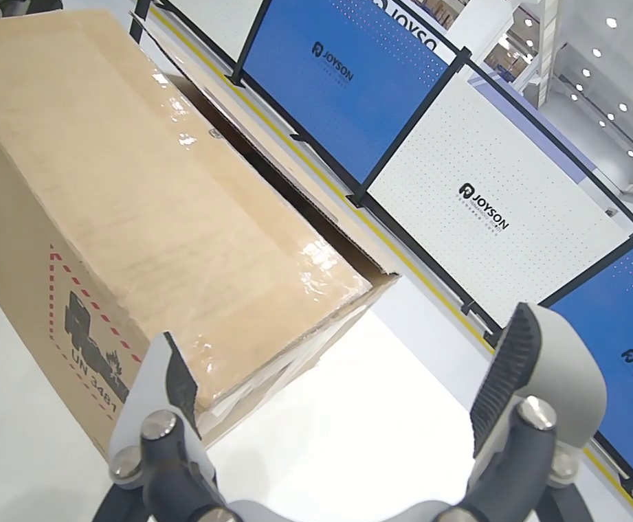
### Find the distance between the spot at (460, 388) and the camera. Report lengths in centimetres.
Estimated at 167.2 centimetres.

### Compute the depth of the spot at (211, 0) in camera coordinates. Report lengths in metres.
Looks like 2.860 metres.

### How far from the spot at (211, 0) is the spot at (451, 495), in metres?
3.579 metres or so.

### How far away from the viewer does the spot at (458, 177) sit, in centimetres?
Close to 226.0 centimetres.

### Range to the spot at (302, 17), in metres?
2.520 metres, roughly.

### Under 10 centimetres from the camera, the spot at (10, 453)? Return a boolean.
false

